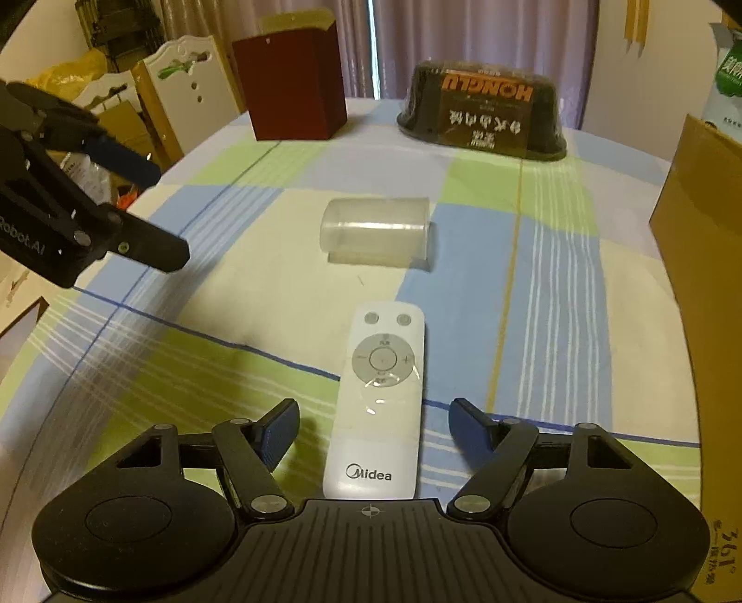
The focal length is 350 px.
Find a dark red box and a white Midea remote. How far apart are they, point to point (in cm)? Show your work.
Dark red box: at (290, 72), depth ≈ 30.0 cm
White Midea remote: at (374, 442), depth ≈ 14.8 cm
Difference in the image plane ≈ 33.8 cm
Depth difference = 30.0 - 14.8 = 15.2 cm
Straight-line distance = √(difference in the image plane² + depth difference²) = √(33.8² + 15.2²) = 37.1 cm
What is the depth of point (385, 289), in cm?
22.0
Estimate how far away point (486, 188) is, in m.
0.286
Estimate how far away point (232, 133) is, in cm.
42.5
